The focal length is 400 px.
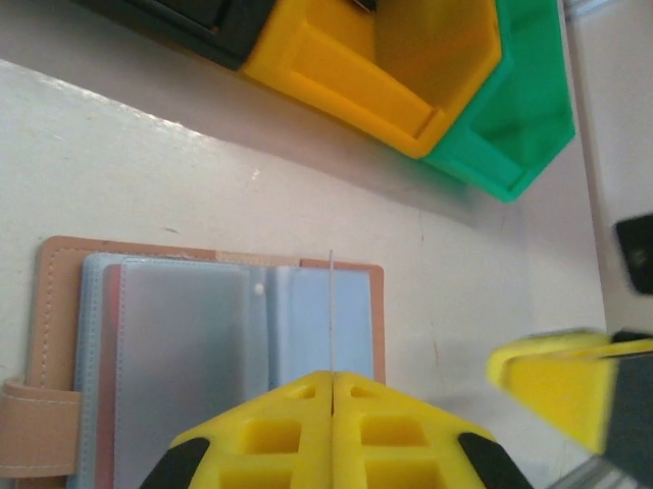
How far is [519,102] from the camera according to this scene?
12.16 inches

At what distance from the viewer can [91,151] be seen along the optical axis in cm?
13.9

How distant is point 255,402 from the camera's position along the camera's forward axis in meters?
0.076

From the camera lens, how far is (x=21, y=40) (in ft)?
0.427

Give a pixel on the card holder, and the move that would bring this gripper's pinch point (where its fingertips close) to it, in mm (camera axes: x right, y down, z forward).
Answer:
(57, 335), offset (-85, -7, 29)

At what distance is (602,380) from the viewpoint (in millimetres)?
146

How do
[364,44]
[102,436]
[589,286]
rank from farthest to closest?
[589,286] → [364,44] → [102,436]

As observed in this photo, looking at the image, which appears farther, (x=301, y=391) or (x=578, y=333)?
(x=578, y=333)

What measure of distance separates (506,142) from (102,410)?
31.1 cm

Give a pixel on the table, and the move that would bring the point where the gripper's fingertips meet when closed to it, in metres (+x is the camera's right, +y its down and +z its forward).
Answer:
(153,173), offset (-0.068, -0.062, 0.060)

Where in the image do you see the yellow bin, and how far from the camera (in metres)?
(337, 61), 0.170 metres

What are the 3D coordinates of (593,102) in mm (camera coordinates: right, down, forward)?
(454, -242, 677)

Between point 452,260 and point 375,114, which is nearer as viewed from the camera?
point 375,114

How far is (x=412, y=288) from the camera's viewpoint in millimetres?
255

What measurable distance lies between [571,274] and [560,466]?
0.216 metres

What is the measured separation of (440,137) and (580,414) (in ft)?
0.489

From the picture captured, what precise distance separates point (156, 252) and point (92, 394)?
0.052 meters

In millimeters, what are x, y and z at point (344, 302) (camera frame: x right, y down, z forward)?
(9, 29, 200)

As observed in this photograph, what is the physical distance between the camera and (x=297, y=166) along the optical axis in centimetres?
20.4

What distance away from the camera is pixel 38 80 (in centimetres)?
13.1
